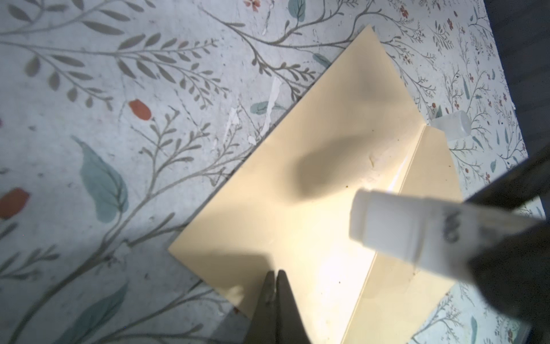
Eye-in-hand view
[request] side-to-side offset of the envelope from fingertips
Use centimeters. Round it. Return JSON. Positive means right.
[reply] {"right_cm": 6}
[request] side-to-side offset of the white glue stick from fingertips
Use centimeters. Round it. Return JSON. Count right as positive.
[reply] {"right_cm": 5}
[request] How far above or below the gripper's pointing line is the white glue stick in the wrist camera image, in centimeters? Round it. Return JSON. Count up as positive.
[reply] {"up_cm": 4}
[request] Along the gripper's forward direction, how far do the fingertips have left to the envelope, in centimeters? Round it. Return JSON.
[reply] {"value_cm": 8}
